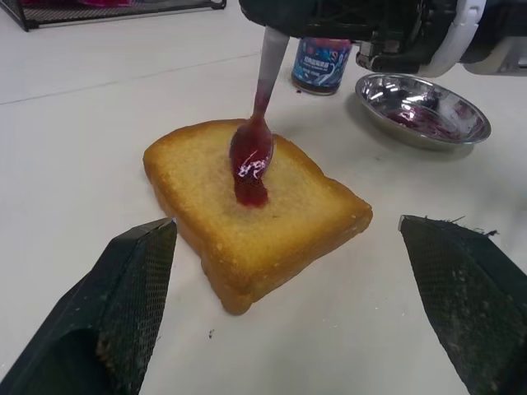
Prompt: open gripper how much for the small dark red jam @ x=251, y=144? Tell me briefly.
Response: Approximately 0.023 meters.

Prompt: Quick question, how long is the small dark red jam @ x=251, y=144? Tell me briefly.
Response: around 0.056 meters

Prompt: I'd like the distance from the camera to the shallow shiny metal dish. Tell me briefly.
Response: I'd say 0.366 meters.

